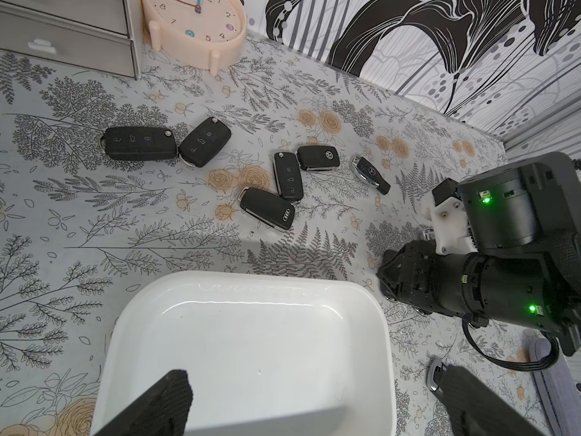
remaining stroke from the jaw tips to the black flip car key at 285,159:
292 mm.
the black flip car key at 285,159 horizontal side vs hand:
Left.
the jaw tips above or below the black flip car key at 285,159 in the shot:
Below.
